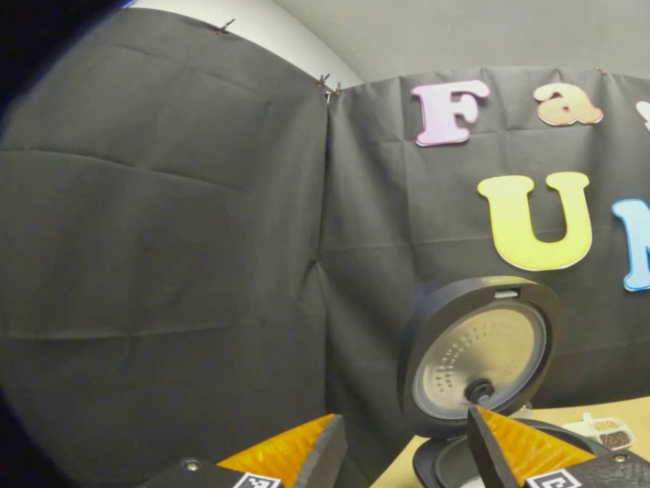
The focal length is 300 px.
Work out how far the surface at x=305, y=378 is from the camera's viewpoint. (Unit: centimeters)
Approx. 86.0 cm
How far apart, point to point, are the surface at x=388, y=160 and the surface at x=567, y=80? (Unit: centimeters)
Approx. 90.4 cm
depth of the surface at x=388, y=160
(Unit: centimeters)
Approx. 101.6 cm
